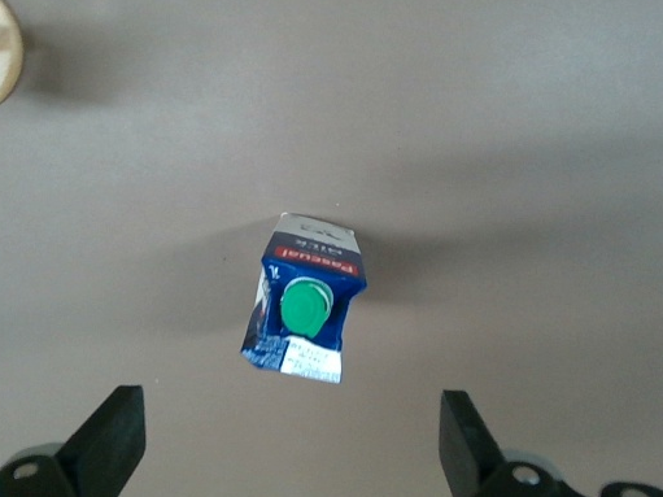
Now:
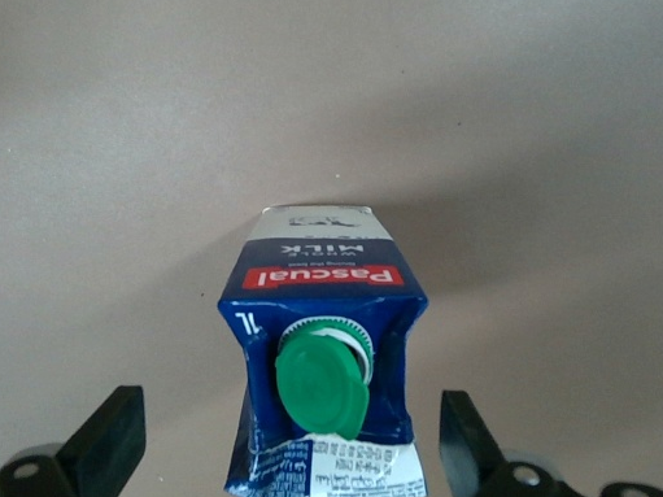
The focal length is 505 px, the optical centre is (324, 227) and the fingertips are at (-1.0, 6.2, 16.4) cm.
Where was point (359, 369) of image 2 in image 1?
[324, 310]
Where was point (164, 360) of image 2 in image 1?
[186, 296]
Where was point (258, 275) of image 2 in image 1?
[283, 250]
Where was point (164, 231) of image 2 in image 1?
[211, 209]
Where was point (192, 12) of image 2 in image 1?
[272, 73]
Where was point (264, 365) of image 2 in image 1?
[276, 295]
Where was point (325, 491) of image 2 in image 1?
[289, 366]
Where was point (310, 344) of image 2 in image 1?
[303, 290]
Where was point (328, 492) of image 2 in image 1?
[291, 367]
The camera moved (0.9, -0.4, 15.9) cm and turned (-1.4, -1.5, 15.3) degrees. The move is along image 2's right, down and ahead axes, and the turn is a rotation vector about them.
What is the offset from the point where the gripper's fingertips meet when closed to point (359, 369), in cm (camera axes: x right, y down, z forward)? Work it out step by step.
In image 1: (324, 310)
Lens distortion: small
Without the rotation = (324, 310) rotated by (1.4, 1.5, -15.3) degrees = (357, 293)
Disparity in y = 293 - 369 = -76 px
Pixels from centre = 293 - 227 = 66 px
Depth = (focal length * move down - pixels from centre * move ahead) / disparity = (505 * (-0.4) - 66 * 15.9) / (-76) = (-202 - 1049.4) / (-76) = -1251.4 / (-76) = 16.5 cm
Right of the camera = (x - centre x) * depth / focal length = (359 - 324) * 16.5 / 505 = 1.1 cm
Down from the camera = (y - centre y) * depth / focal length = (369 - 227) * 16.5 / 505 = 4.6 cm
Offset = (right, down, depth) - fingertips = (1.1, 4.6, 16.5) - (-1.0, 6.2, 16.4) = (2.1, -1.6, 0.1) cm
If I closed now, would that point be between the fingertips? maybe
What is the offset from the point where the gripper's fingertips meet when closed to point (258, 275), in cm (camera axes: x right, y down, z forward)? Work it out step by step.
In image 1: (283, 250)
Lens distortion: small
Without the rotation = (283, 250) rotated by (1.4, 1.5, -15.3) degrees = (302, 246)
Disparity in x = 302 - 258 = 44 px
Pixels from centre = 302 - 324 = -22 px
Depth = (focal length * move right - pixels from centre * move ahead) / disparity = (505 * 0.9 - (-22) * 15.9) / 44 = (454.5 - (-349.8)) / 44 = 804.3 / 44 = 18.3 cm
Right of the camera = (x - centre x) * depth / focal length = (258 - 324) * 18.3 / 505 = -2.4 cm
Down from the camera = (y - centre y) * depth / focal length = (275 - 227) * 18.3 / 505 = 1.7 cm
Offset = (right, down, depth) - fingertips = (-2.4, 1.7, 18.3) - (-1.0, 6.2, 16.4) = (-1.4, -4.5, 1.9) cm
If I closed now, would that point be between the fingertips? no
